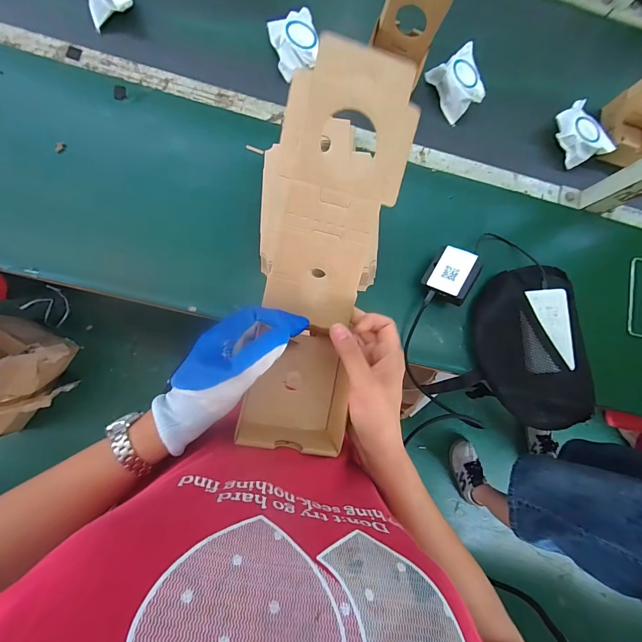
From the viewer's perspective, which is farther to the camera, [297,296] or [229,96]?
[229,96]

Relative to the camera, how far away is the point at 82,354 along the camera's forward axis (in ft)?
4.004

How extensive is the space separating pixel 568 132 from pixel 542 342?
41.0 centimetres

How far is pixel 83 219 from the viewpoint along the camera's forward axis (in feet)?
1.678

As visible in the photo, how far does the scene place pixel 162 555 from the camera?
176 millimetres

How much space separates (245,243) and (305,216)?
254 mm

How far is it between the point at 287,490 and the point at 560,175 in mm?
803

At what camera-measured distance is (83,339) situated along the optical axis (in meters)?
1.220

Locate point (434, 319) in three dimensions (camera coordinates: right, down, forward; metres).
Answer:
(0.200, -0.002, 0.582)

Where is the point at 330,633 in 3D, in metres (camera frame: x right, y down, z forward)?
(0.005, 0.154, 0.163)

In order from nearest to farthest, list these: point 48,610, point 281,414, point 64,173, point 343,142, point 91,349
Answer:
point 48,610, point 343,142, point 281,414, point 64,173, point 91,349

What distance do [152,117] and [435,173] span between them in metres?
0.492

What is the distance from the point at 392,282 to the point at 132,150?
0.482m

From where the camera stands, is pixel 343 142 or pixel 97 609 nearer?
pixel 97 609

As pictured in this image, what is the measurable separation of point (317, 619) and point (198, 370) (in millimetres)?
190

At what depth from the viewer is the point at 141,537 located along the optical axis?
0.183m

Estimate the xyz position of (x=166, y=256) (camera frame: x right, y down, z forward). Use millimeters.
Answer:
(-242, -102, 522)

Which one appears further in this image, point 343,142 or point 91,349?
point 91,349

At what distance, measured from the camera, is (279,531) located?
0.205 m

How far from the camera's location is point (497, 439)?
4.269ft

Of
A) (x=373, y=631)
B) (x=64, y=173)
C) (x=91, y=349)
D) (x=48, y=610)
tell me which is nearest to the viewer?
(x=48, y=610)

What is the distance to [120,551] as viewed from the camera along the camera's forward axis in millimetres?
174

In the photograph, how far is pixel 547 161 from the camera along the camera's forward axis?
27.55 inches
